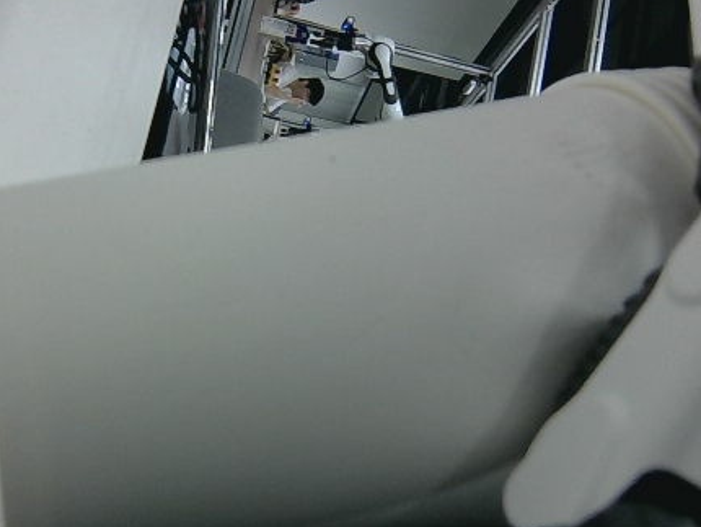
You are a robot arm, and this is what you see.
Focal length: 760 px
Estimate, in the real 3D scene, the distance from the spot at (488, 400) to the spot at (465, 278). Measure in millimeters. 18 millimeters
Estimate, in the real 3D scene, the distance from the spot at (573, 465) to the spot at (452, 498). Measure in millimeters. 22 millimeters
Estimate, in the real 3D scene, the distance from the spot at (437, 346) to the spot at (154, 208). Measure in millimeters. 47 millimeters
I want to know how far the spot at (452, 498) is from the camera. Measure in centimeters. 11.5 centimeters
